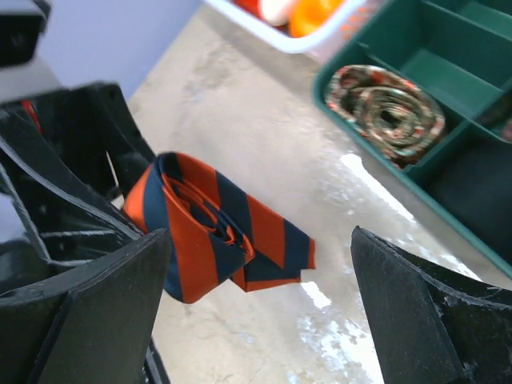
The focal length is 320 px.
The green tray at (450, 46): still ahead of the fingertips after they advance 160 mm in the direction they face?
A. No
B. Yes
B
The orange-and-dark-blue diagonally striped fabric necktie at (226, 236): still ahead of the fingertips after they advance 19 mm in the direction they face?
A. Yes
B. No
A
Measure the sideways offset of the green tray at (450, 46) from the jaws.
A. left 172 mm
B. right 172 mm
B
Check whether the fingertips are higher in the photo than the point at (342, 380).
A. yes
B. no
A
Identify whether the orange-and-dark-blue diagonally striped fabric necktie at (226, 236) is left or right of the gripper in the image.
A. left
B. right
A
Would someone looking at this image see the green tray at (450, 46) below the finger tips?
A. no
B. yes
A
